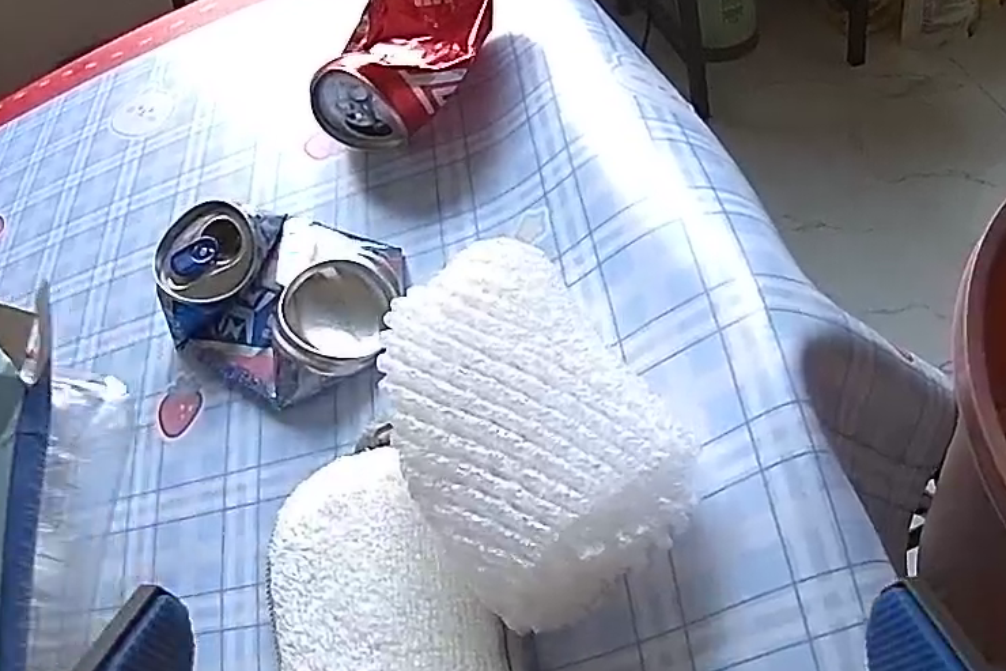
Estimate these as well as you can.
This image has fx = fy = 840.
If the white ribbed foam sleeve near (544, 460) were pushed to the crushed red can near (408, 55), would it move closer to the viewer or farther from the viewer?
farther
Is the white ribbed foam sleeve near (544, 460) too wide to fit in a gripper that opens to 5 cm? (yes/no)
yes
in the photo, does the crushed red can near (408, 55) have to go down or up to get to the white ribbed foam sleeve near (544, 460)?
down
